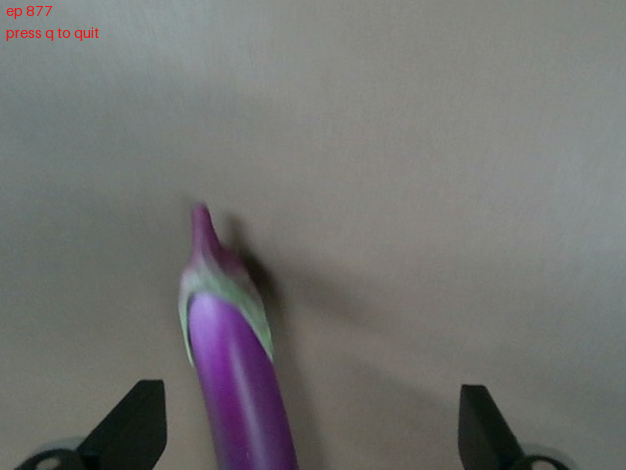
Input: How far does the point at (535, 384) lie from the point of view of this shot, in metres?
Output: Around 0.244 meters.
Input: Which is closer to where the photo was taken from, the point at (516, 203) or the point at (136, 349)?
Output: The point at (516, 203).
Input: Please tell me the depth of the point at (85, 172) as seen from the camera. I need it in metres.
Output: Around 0.264 meters.
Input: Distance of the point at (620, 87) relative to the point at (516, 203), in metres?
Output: Around 0.070 meters.
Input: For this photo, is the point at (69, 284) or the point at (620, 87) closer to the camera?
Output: The point at (620, 87).
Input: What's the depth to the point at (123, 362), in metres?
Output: Around 0.277 meters.
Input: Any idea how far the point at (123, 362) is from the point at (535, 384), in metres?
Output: Around 0.215 meters.
